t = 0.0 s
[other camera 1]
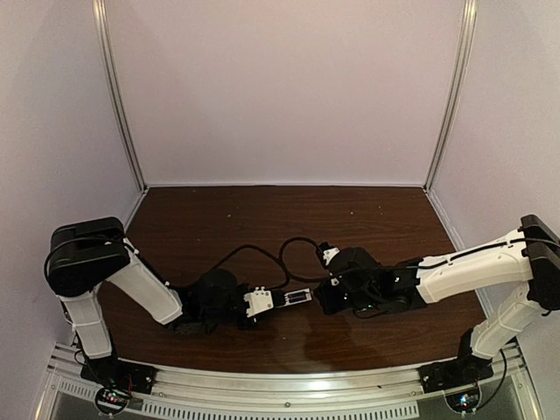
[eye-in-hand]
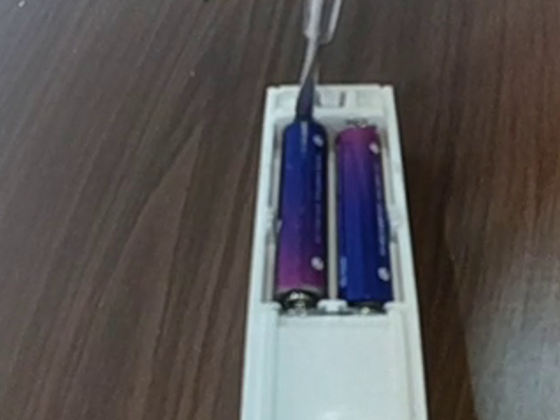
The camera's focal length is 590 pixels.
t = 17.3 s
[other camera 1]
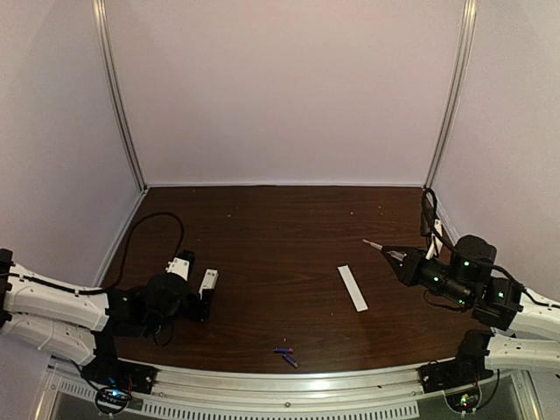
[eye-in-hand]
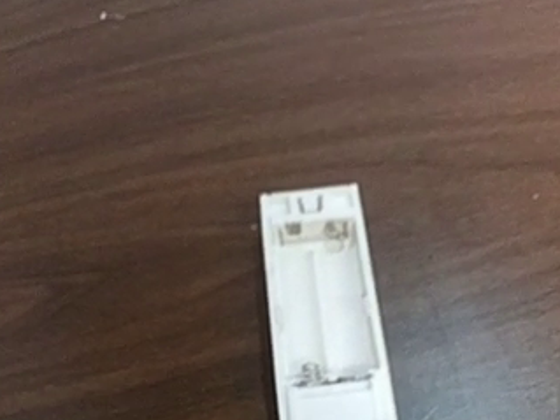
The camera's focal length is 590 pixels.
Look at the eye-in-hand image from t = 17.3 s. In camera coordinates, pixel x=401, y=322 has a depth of 0.17 metres.
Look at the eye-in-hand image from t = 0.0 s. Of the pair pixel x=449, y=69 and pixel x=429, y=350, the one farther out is pixel x=449, y=69.
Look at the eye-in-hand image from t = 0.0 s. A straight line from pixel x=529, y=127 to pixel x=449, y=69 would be 0.03 metres long.
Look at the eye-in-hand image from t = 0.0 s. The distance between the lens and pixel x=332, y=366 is 0.09 metres.
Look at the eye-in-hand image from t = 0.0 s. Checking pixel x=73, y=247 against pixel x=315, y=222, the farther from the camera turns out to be pixel x=73, y=247.
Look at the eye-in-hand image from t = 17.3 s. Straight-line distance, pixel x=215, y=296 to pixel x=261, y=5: 0.14 metres.
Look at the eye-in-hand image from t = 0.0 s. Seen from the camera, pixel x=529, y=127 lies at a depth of 0.13 metres.
